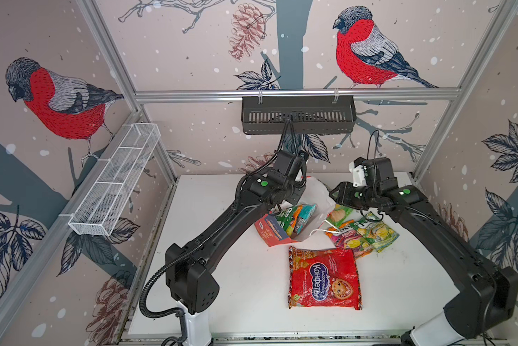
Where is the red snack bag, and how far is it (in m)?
(326, 277), 0.853 m
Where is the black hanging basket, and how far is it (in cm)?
(257, 117), 95.4 cm
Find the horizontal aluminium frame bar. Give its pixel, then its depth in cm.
(139, 95), 94.3 cm
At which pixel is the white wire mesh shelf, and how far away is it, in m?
(98, 211), 0.718 m
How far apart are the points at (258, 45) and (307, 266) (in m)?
0.760
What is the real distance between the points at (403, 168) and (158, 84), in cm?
110.8
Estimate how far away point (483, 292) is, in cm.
41.4
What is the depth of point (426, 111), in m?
1.008
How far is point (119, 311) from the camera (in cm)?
88.8
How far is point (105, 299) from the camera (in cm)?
81.2
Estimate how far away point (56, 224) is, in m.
0.622
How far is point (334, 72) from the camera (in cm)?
91.0
